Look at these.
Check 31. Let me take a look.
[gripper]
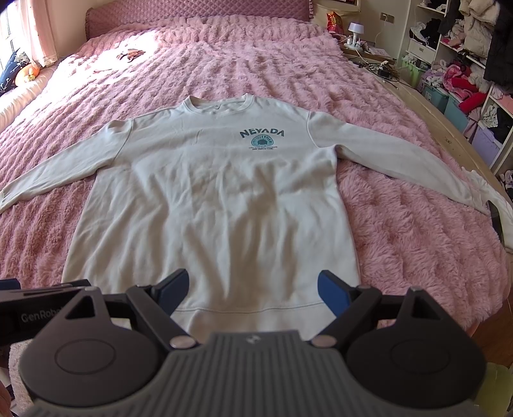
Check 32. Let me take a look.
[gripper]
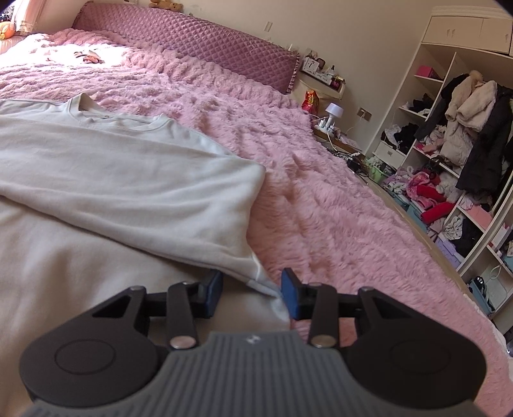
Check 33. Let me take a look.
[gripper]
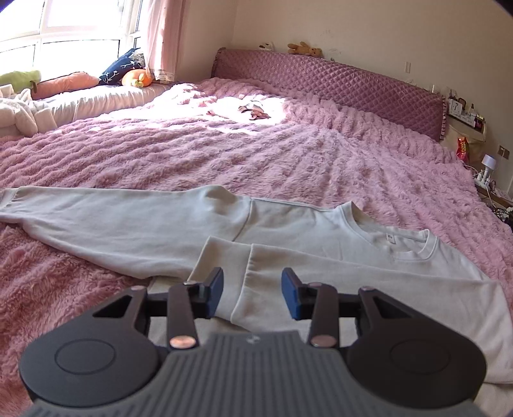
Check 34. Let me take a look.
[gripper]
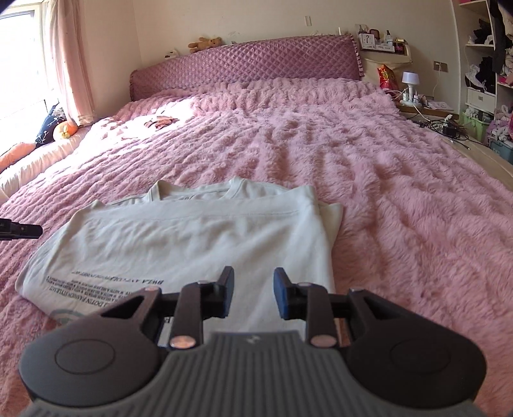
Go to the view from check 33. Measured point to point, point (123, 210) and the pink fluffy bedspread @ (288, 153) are 20.6 in apart.
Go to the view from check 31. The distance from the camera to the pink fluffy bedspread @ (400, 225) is 14.6 in.
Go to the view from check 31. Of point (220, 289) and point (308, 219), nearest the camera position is point (220, 289).
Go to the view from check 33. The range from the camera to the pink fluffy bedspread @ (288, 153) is 28.0 in.
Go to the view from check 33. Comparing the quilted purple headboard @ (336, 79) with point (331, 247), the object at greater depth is the quilted purple headboard @ (336, 79).
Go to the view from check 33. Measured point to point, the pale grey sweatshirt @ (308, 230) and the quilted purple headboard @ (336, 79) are 70.5 in apart.
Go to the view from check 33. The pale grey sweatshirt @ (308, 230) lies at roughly 13.5 in from the camera.
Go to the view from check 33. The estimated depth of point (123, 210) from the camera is 12.8 in.
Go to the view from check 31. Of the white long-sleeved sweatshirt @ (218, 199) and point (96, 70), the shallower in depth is the white long-sleeved sweatshirt @ (218, 199).
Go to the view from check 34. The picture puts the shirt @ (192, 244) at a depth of 12.2 in.
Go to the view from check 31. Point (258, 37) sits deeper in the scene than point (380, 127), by 30.0 in.
